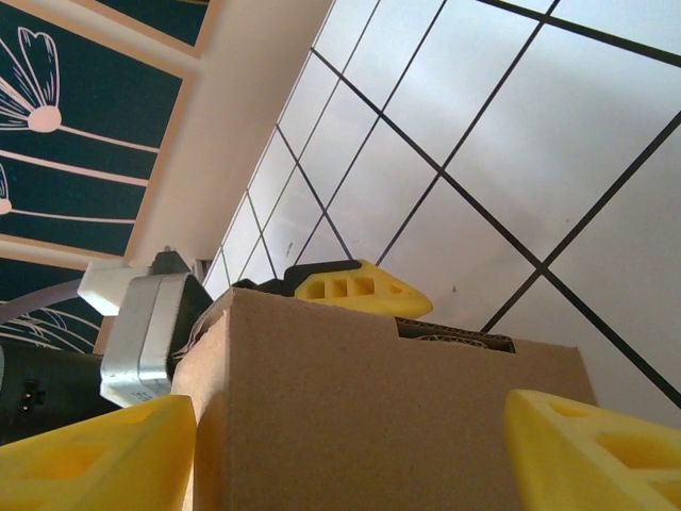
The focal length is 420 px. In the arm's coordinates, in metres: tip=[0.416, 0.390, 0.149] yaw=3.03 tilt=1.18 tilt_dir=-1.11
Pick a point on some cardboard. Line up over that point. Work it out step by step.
Cardboard: pixel (327, 412)
Where the gripper would land: (615, 426)
Error right in the picture: about -0.017 m
Error up in the picture: about 0.001 m
Picture right, in the arm's axes = (cos(yaw), sin(yaw)) = (cos(3.03), sin(3.03)) = (-0.994, 0.111)
Picture up, in the arm's axes = (-sin(yaw), cos(yaw)) = (-0.111, -0.994)
Move = error right * picture right + error up * picture up = -0.017 * (-0.994, 0.111) + 0.001 * (-0.111, -0.994) = (0.017, -0.003) m
Target = tip + move = (0.416, 0.390) + (0.017, -0.003) = (0.433, 0.387) m
Length of the move = sqrt(0.017^2 + (-0.003)^2) = 0.017 m
Already lined up (within 0.02 m)? 0.017 < 0.02, so yes
